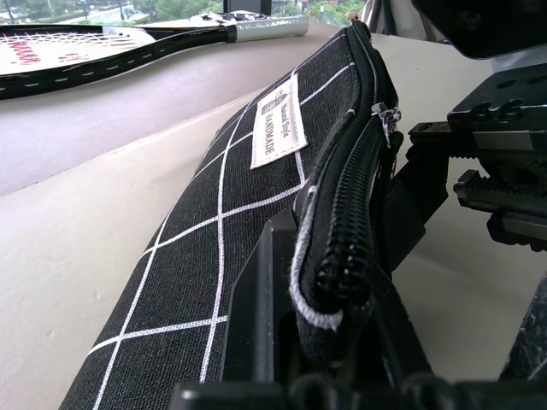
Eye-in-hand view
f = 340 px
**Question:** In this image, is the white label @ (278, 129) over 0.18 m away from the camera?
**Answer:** no

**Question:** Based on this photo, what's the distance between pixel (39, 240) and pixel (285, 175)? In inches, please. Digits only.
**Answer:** 5.0

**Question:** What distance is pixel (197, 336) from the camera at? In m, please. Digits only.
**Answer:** 0.100

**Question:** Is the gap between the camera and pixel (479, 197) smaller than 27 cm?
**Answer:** yes

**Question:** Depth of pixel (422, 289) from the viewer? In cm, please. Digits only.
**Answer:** 15.2

